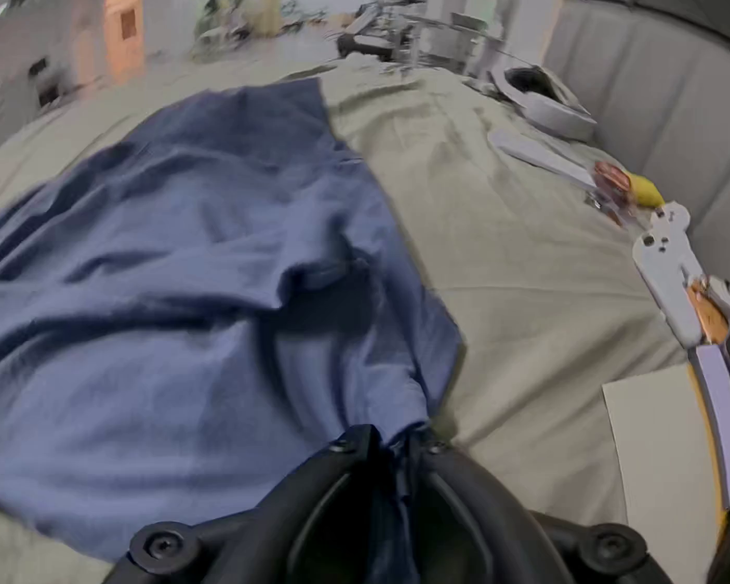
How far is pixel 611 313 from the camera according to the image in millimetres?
149

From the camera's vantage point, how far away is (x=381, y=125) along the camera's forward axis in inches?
10.03

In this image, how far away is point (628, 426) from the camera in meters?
0.10

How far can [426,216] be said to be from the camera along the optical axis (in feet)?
0.56

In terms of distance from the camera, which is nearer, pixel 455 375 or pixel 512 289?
pixel 455 375

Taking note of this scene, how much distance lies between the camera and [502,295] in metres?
0.14

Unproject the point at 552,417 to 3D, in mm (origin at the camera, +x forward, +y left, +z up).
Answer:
(102, -80, -54)

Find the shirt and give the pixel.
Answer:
(147, 286)

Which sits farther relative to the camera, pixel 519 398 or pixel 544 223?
pixel 544 223

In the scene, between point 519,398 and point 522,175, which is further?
point 522,175

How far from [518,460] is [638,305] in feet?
0.57

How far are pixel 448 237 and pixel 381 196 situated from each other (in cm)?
4.7

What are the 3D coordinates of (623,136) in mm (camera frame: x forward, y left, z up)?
(356, -470, 302)

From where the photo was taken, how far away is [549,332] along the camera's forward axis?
0.427 feet

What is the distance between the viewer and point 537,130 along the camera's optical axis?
37.4cm

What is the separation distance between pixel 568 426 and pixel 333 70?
1.829ft

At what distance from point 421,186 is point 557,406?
0.517 feet

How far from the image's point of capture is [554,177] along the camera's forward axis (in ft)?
0.86
